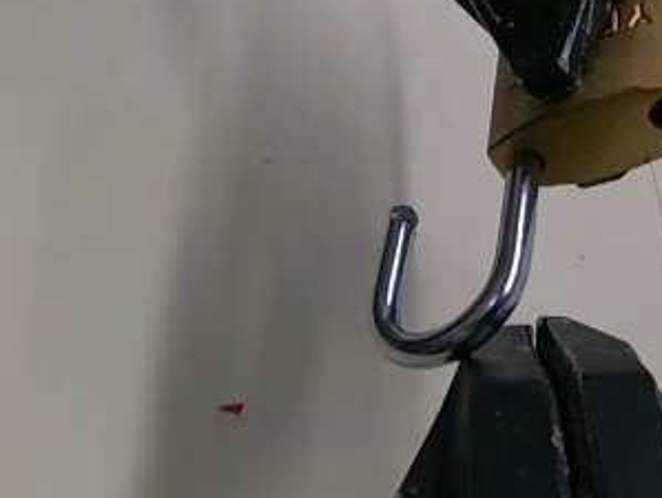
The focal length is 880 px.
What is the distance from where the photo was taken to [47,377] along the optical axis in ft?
0.60

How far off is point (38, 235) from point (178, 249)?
32 millimetres

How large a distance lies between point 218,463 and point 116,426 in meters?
0.02

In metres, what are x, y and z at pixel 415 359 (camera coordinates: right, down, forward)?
(0.010, 0.012, 0.098)

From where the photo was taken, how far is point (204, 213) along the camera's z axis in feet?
0.75

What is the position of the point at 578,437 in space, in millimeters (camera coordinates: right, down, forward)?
(20, 15, 67)

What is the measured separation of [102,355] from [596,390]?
0.14m

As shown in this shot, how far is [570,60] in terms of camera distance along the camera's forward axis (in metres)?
0.09

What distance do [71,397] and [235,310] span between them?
0.155 feet

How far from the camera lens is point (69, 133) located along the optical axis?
0.717 feet

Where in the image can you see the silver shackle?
(505, 260)

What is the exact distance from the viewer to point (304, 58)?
0.28 meters

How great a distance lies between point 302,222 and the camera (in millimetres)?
247

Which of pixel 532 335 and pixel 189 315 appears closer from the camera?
pixel 532 335

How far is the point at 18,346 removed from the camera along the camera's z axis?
18.3cm

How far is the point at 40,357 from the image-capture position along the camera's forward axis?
0.18 metres

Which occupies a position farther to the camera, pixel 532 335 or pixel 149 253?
pixel 149 253

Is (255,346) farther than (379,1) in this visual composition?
No
